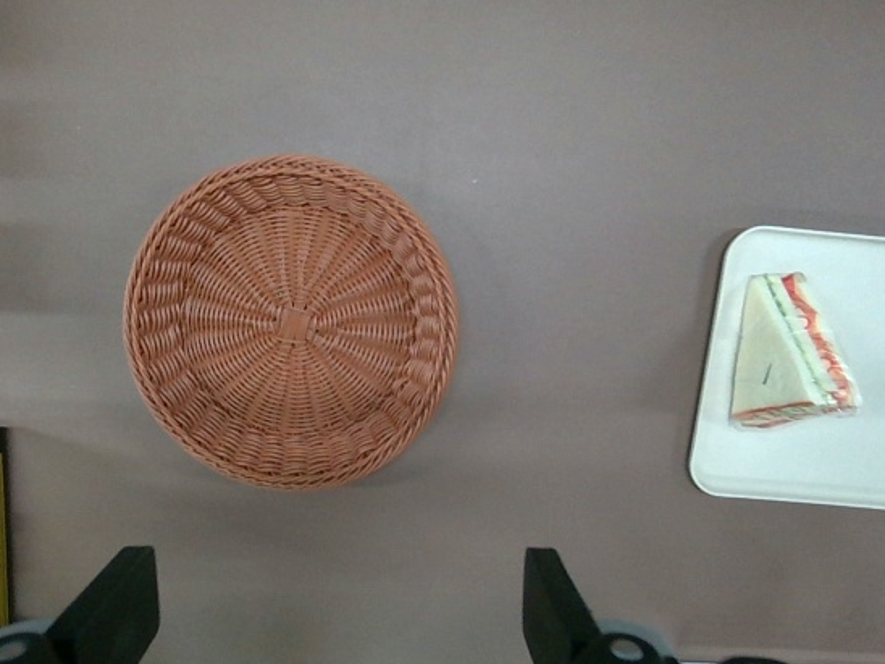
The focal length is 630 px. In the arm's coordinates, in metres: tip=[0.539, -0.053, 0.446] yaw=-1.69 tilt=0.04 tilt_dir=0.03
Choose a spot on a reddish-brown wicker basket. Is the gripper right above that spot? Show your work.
Reddish-brown wicker basket: pixel (291, 319)
Where the gripper would land: (379, 353)
Error right in the picture ≈ -0.084 m
Error up in the picture ≈ 0.033 m
Picture right, in the arm's axes = (cos(yaw), sin(yaw)) = (cos(-1.69), sin(-1.69)) = (-0.119, -0.993)
Picture up, in the arm's axes = (-sin(yaw), cos(yaw)) = (0.993, -0.119)
Move = error right * picture right + error up * picture up = -0.084 * (-0.119, -0.993) + 0.033 * (0.993, -0.119) = (0.043, 0.079) m
Goal = tip + move = (0.539, -0.053) + (0.043, 0.079) = (0.582, 0.026) m
Length of the move = sqrt(0.043^2 + 0.079^2) = 0.090 m
Lined up (within 0.02 m)? 0.090 >= 0.02, so no
